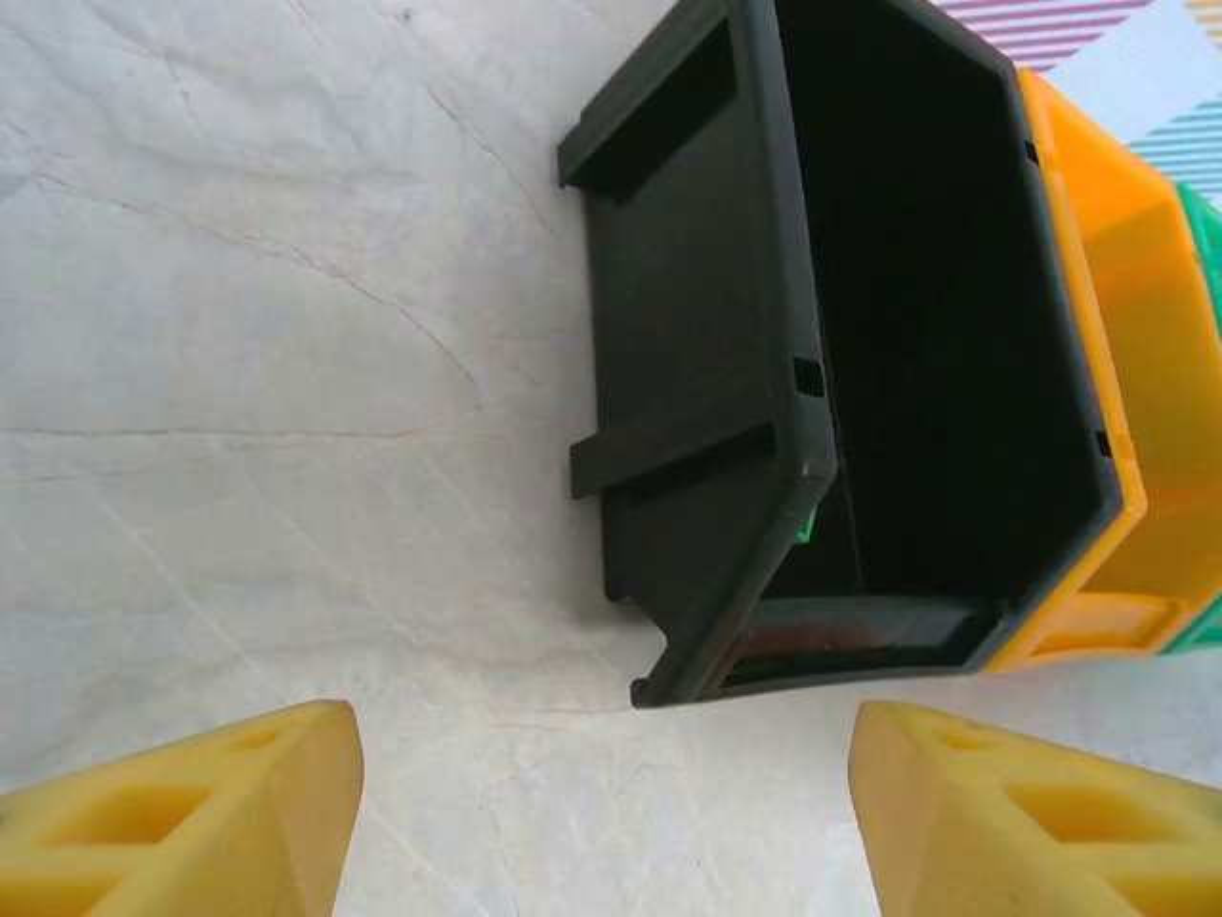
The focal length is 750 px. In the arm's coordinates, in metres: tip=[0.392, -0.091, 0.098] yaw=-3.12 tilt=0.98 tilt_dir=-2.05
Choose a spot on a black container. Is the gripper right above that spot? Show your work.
Black container: at (837, 333)
Going straight down, the gripper lands at: (385, 746)
Offset right in the picture ≈ 0.142 m
Offset up in the picture ≈ 0.133 m
Picture right, in the arm's axes = (cos(yaw), sin(yaw)) = (cos(-3.12), sin(-3.12)) = (-1.000, -0.022)
Picture up, in the arm's axes = (-sin(yaw), cos(yaw)) = (0.022, -1.000)
Move = offset right · picture right + offset up · picture up = 0.142 · (-1.000, -0.022) + 0.133 · (0.022, -1.000) = (-0.139, -0.136) m
New position = tip + move = (0.392, -0.091) + (-0.139, -0.136) = (0.253, -0.227) m
Distance to move = √((-0.139)² + (-0.136)²) = 0.194 m
Lined up (within 0.02 m)? 0.194 ≥ 0.02, so no
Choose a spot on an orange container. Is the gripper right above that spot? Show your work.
Orange container: at (1148, 577)
Going straight down, the gripper lands at: (385, 746)
Offset right in the picture ≈ 0.269 m
Offset up in the picture ≈ 0.055 m
Picture right, in the arm's axes = (cos(yaw), sin(yaw)) = (cos(-3.12), sin(-3.12)) = (-1.000, -0.022)
Picture up, in the arm's axes = (-sin(yaw), cos(yaw)) = (0.022, -1.000)
Move = offset right · picture right + offset up · picture up = 0.269 · (-1.000, -0.022) + 0.055 · (0.022, -1.000) = (-0.268, -0.061) m
New position = tip + move = (0.392, -0.091) + (-0.268, -0.061) = (0.124, -0.152) m
Distance to move = √((-0.268)² + (-0.061)²) = 0.275 m
Lined up (within 0.02 m)? 0.275 ≥ 0.02, so no
